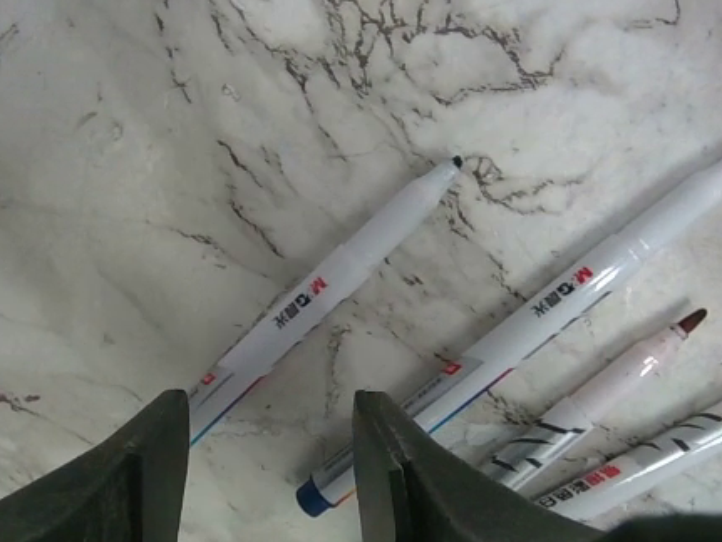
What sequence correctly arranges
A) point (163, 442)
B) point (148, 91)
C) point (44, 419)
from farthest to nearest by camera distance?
point (44, 419)
point (148, 91)
point (163, 442)

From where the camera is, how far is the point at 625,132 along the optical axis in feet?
0.49

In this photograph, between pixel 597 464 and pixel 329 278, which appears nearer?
pixel 329 278

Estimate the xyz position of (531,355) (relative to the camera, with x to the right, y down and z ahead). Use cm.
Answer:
(3.9, 2.0, 15.6)

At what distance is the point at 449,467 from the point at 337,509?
88 millimetres

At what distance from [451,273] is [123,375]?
85 millimetres

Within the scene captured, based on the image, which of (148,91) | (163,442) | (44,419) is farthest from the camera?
(44,419)

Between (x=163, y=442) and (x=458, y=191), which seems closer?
(x=163, y=442)

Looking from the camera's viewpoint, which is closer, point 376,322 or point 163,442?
point 163,442

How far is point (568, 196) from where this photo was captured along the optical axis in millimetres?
153

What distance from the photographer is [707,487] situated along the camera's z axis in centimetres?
17.7

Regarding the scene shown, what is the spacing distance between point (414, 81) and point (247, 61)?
3.6 centimetres

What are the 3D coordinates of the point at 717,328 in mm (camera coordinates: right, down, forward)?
(85, 14, 164)

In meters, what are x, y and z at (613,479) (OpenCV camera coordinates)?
(0.064, 0.053, 0.168)

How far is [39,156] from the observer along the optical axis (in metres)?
0.14

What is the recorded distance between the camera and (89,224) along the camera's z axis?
150 millimetres

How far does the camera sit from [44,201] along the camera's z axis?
5.83 inches

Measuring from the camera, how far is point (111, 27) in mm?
139

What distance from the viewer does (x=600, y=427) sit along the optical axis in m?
0.17

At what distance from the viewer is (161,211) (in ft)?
0.49

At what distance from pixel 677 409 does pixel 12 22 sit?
0.18m

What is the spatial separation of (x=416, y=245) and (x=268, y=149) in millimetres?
40
